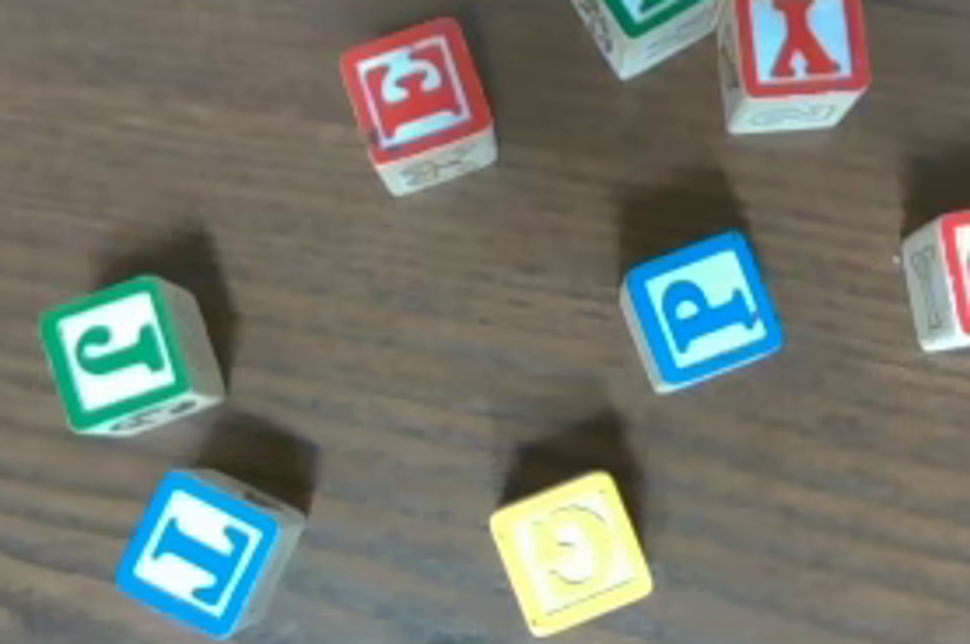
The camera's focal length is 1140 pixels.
What's the grasp width for the yellow cube at pixel x=562, y=530 (centimeters)? -> 3.0
how far away is the green-lettered cube at pixel x=127, y=334 from the camera in this shot
Answer in centimeters. -> 26.6
What's the z-distance of the red-lettered cube at pixel x=407, y=75 from the camera (centimeters)? -> 27.2
